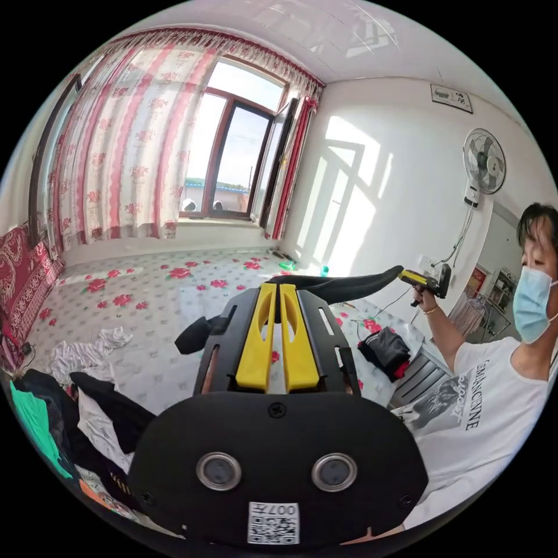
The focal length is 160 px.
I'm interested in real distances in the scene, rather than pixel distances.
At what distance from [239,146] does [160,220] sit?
125.1cm

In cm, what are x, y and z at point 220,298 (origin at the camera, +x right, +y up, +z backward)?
(-43.9, -10.0, -111.7)

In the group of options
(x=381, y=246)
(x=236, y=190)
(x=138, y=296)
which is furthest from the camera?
(x=236, y=190)

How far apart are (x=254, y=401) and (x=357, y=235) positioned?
1726 mm

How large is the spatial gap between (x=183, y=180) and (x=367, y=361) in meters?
2.03

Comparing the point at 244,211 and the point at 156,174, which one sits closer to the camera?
the point at 156,174

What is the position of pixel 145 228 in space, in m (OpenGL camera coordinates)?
(-1.214, 0.493, -1.093)

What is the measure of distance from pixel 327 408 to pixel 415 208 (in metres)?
1.65

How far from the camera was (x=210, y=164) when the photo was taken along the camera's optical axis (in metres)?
1.41

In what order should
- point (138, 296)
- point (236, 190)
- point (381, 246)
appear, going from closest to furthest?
point (138, 296) → point (381, 246) → point (236, 190)

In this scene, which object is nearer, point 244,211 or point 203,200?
point 203,200

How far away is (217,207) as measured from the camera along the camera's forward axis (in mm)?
1728

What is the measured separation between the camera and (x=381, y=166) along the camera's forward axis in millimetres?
1110

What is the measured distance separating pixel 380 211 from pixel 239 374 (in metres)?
1.69

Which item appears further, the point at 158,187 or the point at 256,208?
the point at 256,208

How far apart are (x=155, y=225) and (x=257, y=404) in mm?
1655

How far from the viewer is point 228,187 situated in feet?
5.56

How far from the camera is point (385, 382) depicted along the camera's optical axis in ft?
2.55

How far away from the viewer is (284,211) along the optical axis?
6.378ft

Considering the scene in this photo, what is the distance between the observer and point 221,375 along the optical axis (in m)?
0.06

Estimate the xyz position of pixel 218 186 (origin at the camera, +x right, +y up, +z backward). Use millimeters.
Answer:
(-733, 1132, -1620)

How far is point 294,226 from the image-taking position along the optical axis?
2081 millimetres

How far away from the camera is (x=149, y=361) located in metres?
0.55
